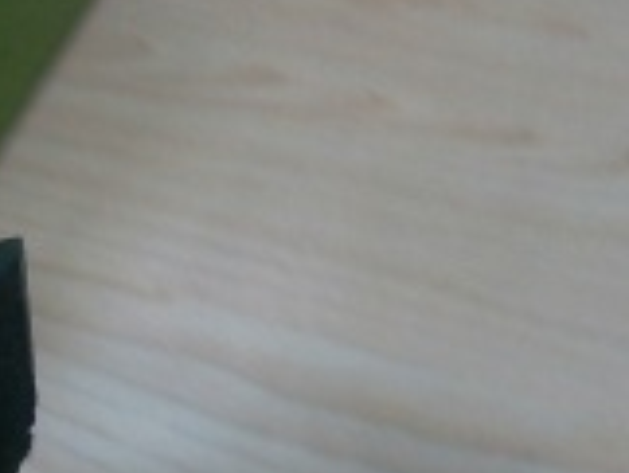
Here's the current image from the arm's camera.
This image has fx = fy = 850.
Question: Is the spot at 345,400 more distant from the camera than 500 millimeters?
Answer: No

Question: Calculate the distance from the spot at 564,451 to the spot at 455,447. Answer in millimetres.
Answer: 27

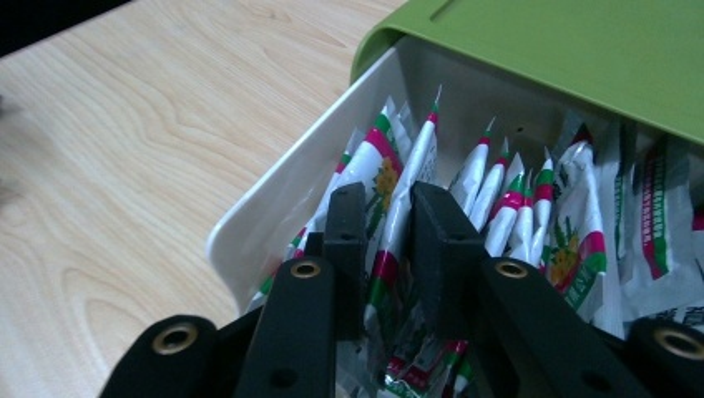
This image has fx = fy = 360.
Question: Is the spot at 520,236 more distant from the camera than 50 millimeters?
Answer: Yes

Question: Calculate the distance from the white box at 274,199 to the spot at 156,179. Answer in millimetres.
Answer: 174

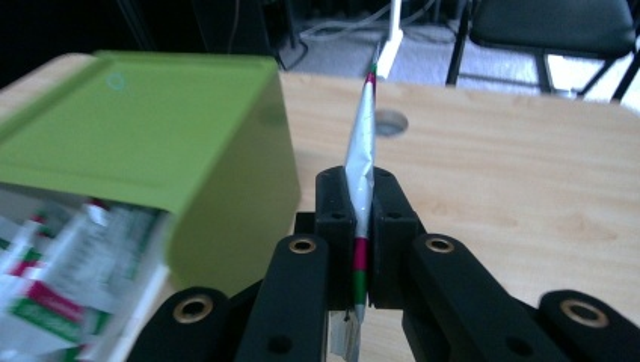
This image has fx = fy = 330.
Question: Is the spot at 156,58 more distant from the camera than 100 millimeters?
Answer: Yes

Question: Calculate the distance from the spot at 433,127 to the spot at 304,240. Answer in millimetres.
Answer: 302

